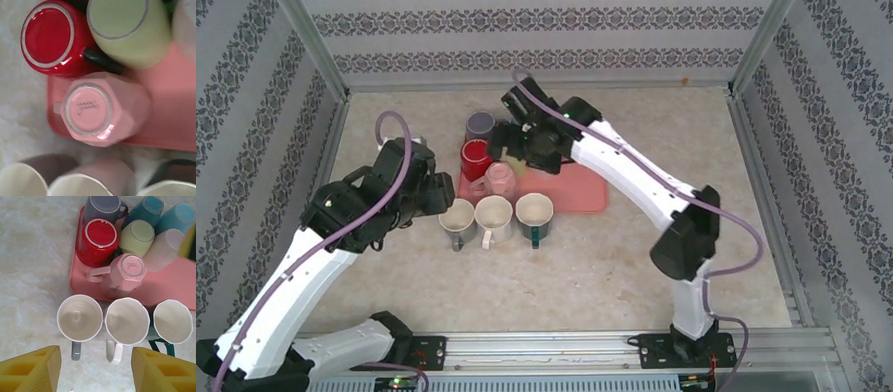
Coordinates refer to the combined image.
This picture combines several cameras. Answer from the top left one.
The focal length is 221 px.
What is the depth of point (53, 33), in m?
0.240
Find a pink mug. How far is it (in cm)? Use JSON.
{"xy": [98, 112], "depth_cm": 19.9}
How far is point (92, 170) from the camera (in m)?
0.226
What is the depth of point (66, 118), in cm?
21.2
